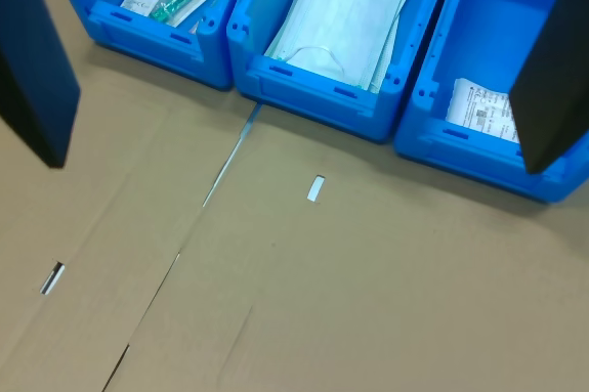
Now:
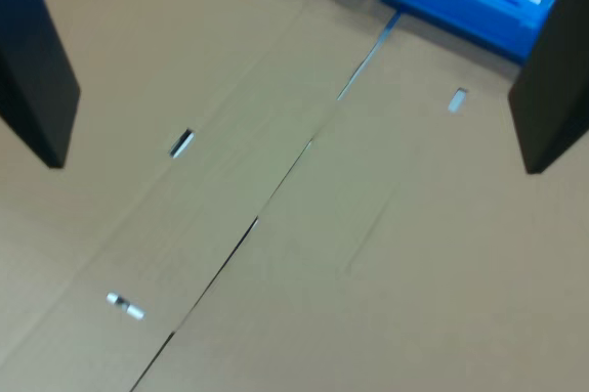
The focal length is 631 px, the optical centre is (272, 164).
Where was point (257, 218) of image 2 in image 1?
[128, 346]
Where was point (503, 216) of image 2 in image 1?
[361, 301]
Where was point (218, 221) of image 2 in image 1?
[91, 353]
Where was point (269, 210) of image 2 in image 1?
[140, 333]
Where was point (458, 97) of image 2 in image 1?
[317, 184]
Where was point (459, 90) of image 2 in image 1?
[317, 177]
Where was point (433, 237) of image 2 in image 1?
[297, 334]
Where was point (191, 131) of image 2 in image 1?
[61, 263]
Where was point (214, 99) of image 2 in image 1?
[83, 225]
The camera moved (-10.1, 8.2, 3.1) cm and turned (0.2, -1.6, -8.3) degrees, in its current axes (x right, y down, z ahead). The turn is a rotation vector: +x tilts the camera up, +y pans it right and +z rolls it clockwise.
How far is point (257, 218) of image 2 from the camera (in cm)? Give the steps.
Same point in image 1: (128, 346)
Lens distortion: small
Without the rotation = (128, 346) rotated by (-0.2, 1.6, 8.3) degrees = (122, 326)
Disparity in x = 122 - 257 = -135 px
Pixels from centre = 122 - 272 = -150 px
Depth = (focal length * move right - pixels from centre * move ahead) / disparity = (631 * (-10.1) - (-150) * 3.1) / (-135) = (-6373.1 - (-465)) / (-135) = -5908.1 / (-135) = 43.8 cm
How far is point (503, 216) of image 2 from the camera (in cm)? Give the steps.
Same point in image 1: (361, 301)
Lens distortion: small
Without the rotation = (361, 301) rotated by (-0.2, 1.6, 8.3) degrees = (358, 317)
Disparity in x = 358 - 503 = -145 px
Pixels from centre = 358 - 272 = 86 px
Depth = (focal length * move right - pixels from centre * move ahead) / disparity = (631 * (-10.1) - 86 * 3.1) / (-145) = (-6373.1 - 266.6) / (-145) = -6639.7 / (-145) = 45.8 cm
